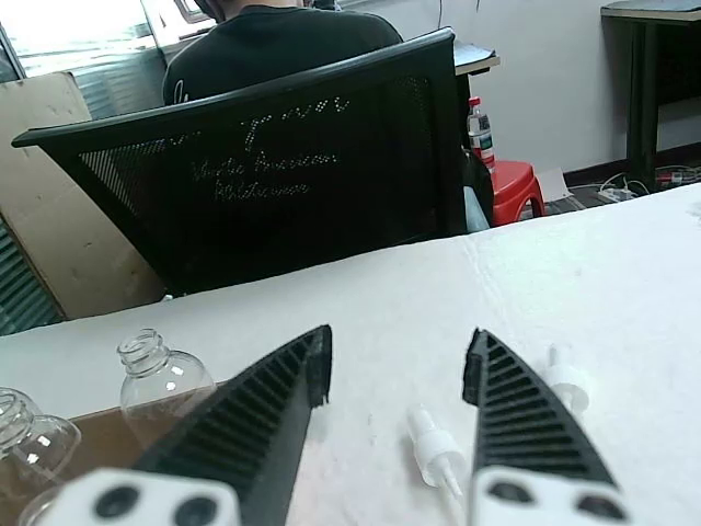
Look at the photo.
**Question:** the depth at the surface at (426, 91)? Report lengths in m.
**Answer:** 0.522

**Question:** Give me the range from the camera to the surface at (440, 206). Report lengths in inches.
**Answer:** 26.3

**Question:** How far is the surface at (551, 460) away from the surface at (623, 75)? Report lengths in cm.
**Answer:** 266.4

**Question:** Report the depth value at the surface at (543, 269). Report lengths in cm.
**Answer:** 40.6

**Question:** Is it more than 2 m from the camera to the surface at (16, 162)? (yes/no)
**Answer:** No

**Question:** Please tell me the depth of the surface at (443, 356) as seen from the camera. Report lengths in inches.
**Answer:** 13.4

